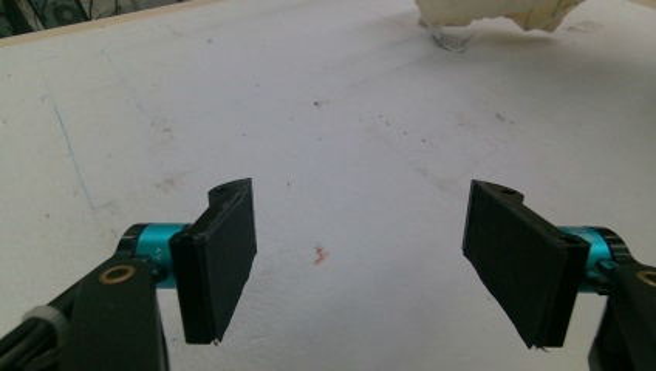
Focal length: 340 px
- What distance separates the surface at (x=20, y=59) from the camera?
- roughly 0.307 meters
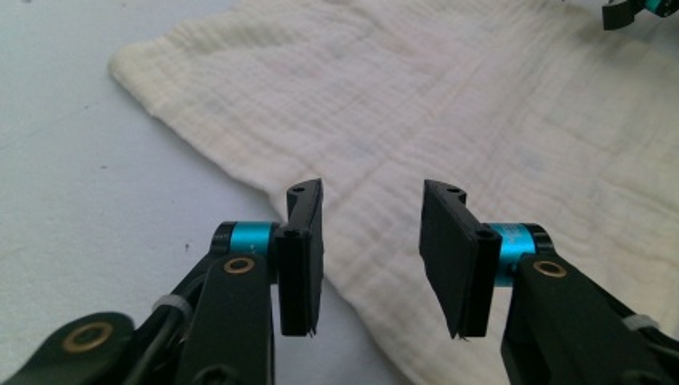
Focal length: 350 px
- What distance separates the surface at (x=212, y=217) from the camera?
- roughly 0.149 meters
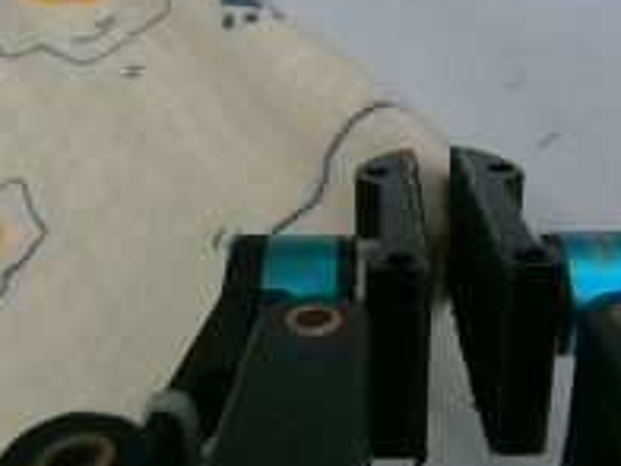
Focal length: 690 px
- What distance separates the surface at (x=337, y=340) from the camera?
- roughly 0.067 meters
